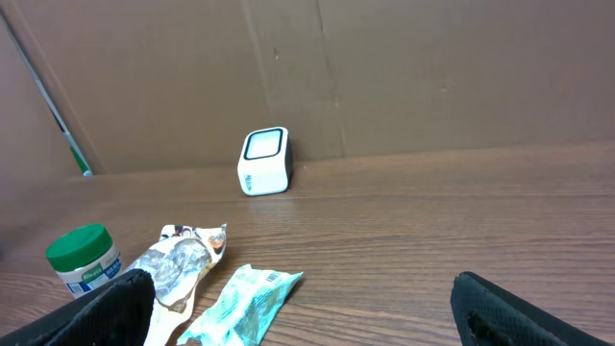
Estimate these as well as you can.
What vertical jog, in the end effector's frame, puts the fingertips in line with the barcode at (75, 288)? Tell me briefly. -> It's 8.5 in down.
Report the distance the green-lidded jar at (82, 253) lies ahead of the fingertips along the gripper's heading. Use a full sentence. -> The along-axis distance from the fingertips to the green-lidded jar at (82, 253) works out to 8.6 in.
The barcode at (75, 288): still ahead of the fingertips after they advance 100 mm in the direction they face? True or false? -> True
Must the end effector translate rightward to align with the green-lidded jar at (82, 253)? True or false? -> False
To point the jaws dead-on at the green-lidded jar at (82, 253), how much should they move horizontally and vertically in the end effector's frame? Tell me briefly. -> You'd move 10.4 in left and 6.6 in down.
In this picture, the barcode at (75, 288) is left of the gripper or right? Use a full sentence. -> For alignment with the barcode at (75, 288), the direction of travel is left.
